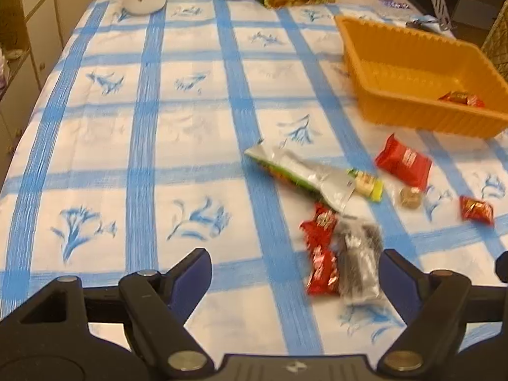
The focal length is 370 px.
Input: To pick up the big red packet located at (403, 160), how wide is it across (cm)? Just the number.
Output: 3.9
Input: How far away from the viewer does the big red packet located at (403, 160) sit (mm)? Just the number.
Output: 391
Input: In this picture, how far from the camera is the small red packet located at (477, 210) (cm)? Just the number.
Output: 37.3
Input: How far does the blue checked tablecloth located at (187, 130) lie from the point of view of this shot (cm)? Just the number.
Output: 40.0
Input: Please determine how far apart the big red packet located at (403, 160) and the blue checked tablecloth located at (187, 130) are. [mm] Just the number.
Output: 242
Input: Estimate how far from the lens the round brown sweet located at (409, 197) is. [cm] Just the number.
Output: 37.5
